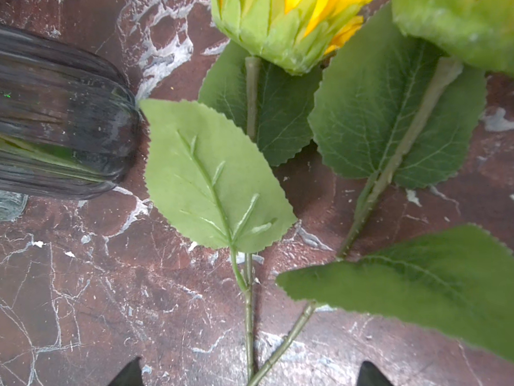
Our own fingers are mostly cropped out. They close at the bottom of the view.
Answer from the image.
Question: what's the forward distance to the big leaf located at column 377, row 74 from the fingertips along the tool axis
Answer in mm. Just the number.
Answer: 77

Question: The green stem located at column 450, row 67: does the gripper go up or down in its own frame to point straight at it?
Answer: up

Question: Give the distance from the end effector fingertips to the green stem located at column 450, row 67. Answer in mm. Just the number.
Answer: 131

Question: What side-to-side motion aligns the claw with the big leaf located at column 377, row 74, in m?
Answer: 0.056 right

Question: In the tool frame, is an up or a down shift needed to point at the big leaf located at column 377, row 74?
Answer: up

